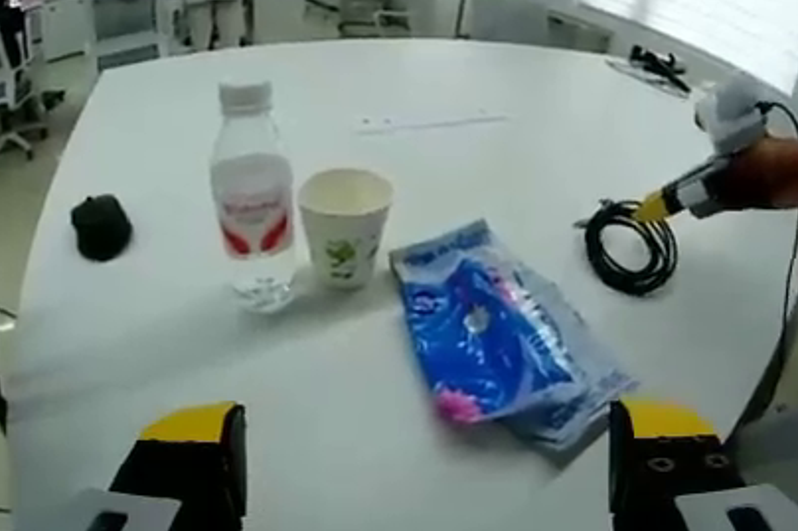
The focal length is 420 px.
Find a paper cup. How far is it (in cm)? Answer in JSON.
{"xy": [346, 227], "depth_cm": 29.8}
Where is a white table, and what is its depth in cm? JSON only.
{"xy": [374, 464], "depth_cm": 22.7}
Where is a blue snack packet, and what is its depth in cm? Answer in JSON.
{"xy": [492, 338], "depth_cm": 28.7}
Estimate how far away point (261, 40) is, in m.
2.873
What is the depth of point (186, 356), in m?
0.261
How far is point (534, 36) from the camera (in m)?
2.008
